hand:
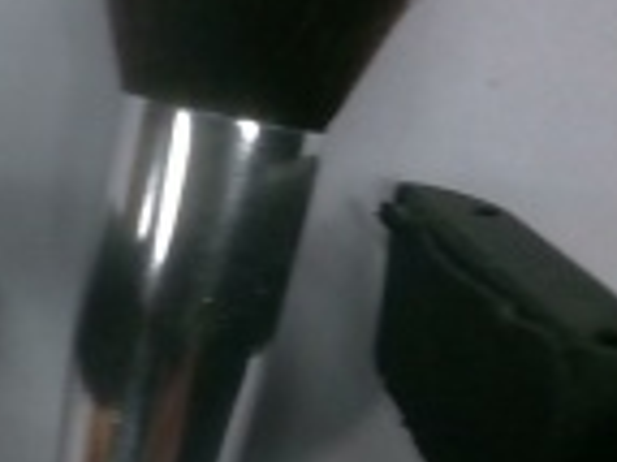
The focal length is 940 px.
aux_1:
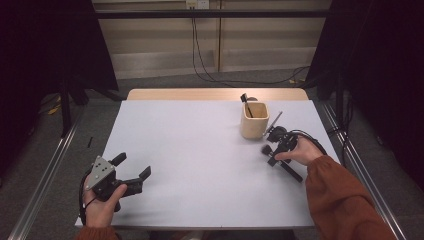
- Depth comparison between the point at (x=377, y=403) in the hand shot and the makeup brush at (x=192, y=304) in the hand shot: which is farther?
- the point at (x=377, y=403) in the hand shot
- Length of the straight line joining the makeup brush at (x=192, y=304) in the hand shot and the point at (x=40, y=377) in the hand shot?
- roughly 2.8 cm
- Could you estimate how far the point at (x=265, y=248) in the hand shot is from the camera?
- roughly 9.2 cm
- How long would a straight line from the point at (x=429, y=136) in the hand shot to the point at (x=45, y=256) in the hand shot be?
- roughly 4.6 cm
